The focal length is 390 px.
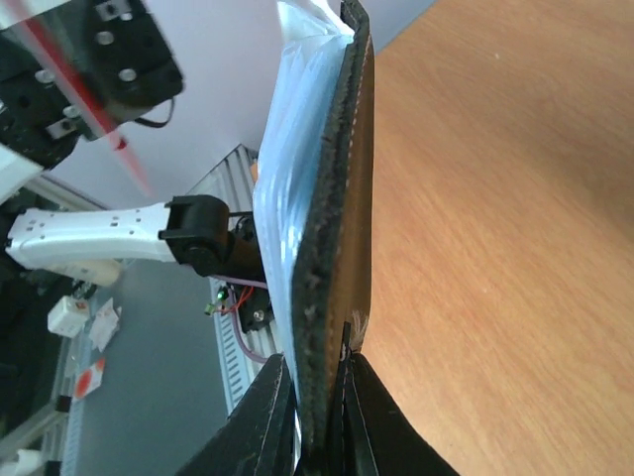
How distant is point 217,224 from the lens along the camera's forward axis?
0.480 m

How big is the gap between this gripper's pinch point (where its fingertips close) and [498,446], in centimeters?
28.6

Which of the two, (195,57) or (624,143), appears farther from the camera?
(195,57)

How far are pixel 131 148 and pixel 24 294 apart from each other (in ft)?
13.249

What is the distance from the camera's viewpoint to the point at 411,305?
404mm

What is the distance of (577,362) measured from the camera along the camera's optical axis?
0.980 ft

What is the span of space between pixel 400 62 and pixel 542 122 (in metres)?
0.267

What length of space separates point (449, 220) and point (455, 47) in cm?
28.5

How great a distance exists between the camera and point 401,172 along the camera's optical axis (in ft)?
1.640

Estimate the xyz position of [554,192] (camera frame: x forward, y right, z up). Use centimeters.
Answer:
(37.1, 23.0, 4.1)

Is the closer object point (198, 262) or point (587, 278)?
point (587, 278)

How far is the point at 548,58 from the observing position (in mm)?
446

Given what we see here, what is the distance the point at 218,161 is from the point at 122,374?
435 mm

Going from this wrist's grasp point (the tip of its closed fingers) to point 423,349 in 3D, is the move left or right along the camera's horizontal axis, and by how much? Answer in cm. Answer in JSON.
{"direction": "right", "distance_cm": 10.5}

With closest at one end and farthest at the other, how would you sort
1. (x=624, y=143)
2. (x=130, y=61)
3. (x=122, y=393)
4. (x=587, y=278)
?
(x=130, y=61), (x=587, y=278), (x=624, y=143), (x=122, y=393)

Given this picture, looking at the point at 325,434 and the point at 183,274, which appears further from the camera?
the point at 183,274

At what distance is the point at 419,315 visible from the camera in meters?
0.394

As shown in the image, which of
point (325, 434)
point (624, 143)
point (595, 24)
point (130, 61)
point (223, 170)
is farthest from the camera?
point (223, 170)

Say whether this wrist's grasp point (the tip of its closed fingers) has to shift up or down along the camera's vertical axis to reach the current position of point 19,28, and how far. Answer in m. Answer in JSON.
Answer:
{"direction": "up", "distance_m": 0.141}

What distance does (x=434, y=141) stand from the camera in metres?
0.491

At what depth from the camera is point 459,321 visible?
1.205ft

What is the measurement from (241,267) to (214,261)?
0.161 feet

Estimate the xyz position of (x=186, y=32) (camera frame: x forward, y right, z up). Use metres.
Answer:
(0.623, -0.206, 0.327)

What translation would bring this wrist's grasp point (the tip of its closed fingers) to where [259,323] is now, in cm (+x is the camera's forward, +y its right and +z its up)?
(41.5, -7.3, -8.2)

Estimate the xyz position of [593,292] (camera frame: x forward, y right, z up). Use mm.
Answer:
(314, 228, -46)

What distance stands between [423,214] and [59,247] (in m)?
0.437

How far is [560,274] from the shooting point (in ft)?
1.097
